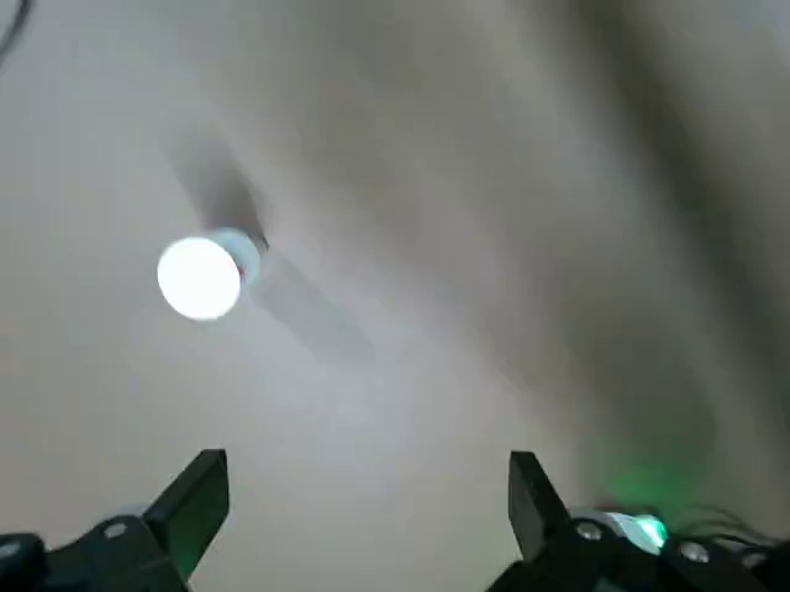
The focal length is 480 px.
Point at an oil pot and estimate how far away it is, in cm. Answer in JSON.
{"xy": [200, 278], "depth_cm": 36.0}
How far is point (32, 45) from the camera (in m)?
0.464
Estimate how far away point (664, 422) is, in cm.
66.1
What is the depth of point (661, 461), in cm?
67.4
